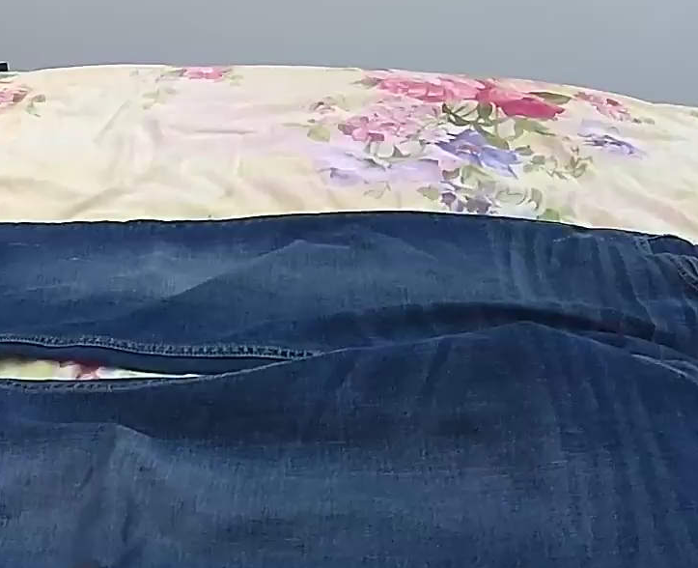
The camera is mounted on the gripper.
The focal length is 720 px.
Q: Which would the camera see as farther away: point x=103, y=556 or point x=664, y=463?
A: point x=664, y=463
Q: By what amount is point x=93, y=376 deeper than point x=286, y=514, in centimeters? Digits only.
A: 10.5
Q: Tell me how far into the scene point x=470, y=504 sits, measured from the camera. (in centimeters) Digits only.
A: 37.7
Q: Estimate how far from the lens point x=520, y=534 is. (in centimeters) Digits only.
A: 35.9
Q: Where along the depth axis is point x=396, y=431, counting from the camera, in centimeters? Digits only.
A: 40.7
